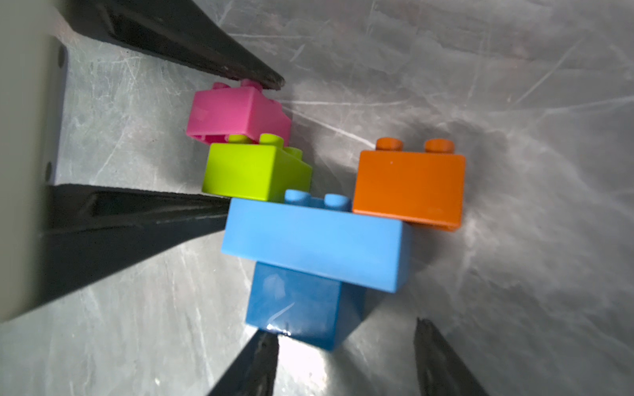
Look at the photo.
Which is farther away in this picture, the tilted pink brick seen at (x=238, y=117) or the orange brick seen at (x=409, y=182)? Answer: the tilted pink brick
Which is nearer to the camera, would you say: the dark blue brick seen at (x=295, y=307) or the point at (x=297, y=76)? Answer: the dark blue brick seen at (x=295, y=307)
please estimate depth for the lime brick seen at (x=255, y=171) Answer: 9.6 cm
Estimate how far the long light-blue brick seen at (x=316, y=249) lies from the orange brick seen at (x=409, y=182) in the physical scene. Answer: 3.3 cm
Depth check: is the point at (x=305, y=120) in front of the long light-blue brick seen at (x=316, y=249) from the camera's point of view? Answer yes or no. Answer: no
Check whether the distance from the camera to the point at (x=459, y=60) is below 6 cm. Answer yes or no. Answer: no
